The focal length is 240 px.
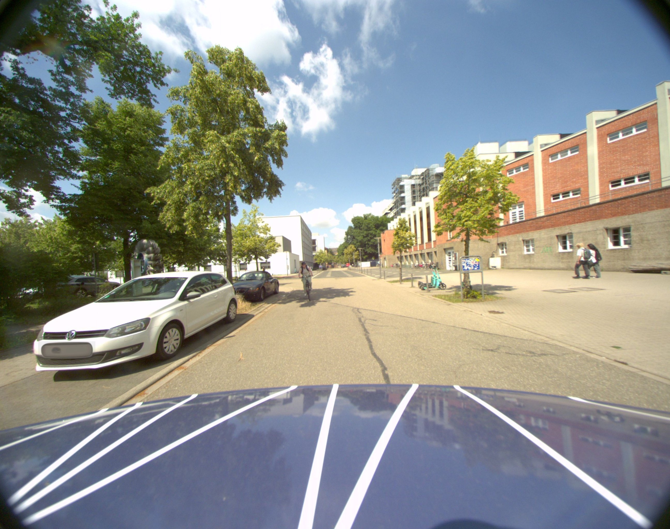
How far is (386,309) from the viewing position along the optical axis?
837 cm

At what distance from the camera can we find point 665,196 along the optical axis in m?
11.1

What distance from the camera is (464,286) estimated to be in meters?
8.86

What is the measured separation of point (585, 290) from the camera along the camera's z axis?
938cm

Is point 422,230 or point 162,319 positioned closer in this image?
point 162,319

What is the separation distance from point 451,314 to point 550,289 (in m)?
5.12

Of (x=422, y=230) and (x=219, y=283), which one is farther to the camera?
(x=422, y=230)

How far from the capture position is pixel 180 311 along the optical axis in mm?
4362

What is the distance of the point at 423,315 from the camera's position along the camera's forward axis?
7.28 m

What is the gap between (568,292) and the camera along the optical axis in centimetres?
919

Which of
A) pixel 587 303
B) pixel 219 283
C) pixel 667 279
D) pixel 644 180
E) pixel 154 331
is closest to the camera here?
pixel 154 331

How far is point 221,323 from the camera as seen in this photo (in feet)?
19.0

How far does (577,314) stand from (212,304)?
30.6ft

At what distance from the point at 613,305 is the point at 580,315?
5.96ft

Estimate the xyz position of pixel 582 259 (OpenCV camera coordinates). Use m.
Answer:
(11.81, -0.38, 11.29)

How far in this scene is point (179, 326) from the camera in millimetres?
4251

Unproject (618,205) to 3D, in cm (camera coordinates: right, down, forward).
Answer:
(1559, -339, 1299)

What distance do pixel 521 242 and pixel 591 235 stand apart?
5.38 m

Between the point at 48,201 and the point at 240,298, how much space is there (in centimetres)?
1271

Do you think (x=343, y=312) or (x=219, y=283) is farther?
(x=343, y=312)

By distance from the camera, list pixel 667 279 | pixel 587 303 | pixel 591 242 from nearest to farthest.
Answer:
pixel 587 303
pixel 667 279
pixel 591 242

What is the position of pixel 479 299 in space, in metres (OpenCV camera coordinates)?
(5.47, 1.22, 8.98)

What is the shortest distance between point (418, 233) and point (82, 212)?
39.9m
